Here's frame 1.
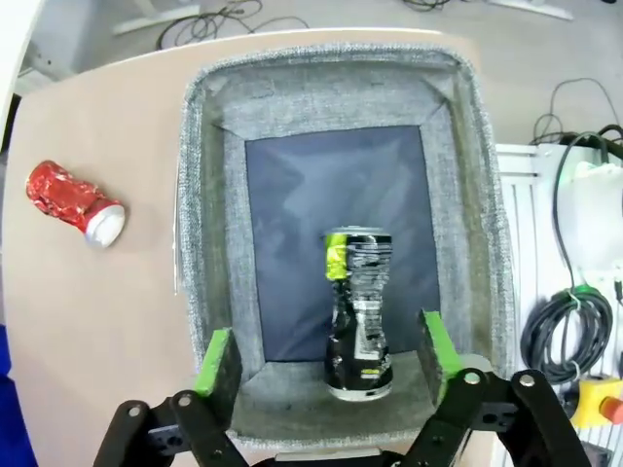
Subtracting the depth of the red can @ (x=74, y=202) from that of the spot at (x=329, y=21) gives 91.7 cm.
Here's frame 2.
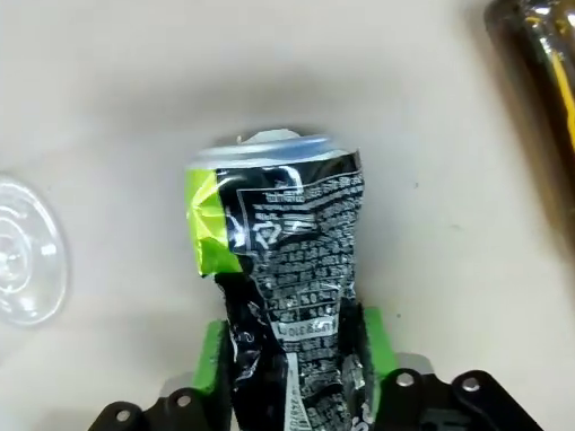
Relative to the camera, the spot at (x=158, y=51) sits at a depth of 15.6 cm.
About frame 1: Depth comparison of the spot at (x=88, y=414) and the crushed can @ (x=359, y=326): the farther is the spot at (x=88, y=414).
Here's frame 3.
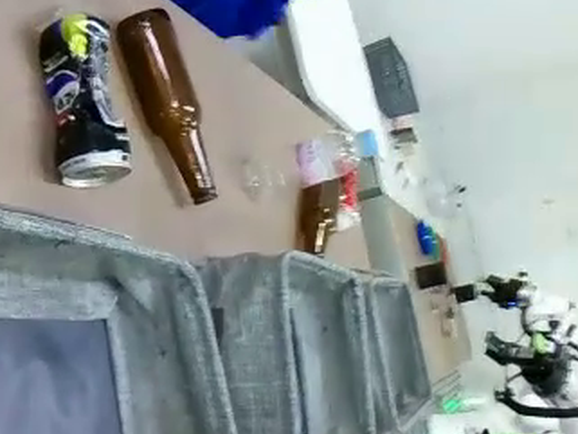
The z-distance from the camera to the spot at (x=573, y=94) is 332.3 cm.
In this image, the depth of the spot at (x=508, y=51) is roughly 328.2 cm.
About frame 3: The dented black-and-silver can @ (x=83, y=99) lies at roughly 46.9 cm from the camera.
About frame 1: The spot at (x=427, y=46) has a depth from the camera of 23.0 cm.
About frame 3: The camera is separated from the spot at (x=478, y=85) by 352.0 cm.
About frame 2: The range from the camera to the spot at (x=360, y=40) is 15.3 cm.
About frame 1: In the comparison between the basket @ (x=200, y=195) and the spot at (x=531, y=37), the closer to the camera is the basket @ (x=200, y=195).
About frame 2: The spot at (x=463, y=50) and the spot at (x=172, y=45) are 12.1 cm apart.
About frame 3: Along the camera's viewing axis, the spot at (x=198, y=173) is 62.9 cm out.
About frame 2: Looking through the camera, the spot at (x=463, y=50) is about 15.1 cm away.
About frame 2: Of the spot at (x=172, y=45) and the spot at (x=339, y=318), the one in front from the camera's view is the spot at (x=339, y=318).
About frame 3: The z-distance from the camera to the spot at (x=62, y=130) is 46.9 cm.
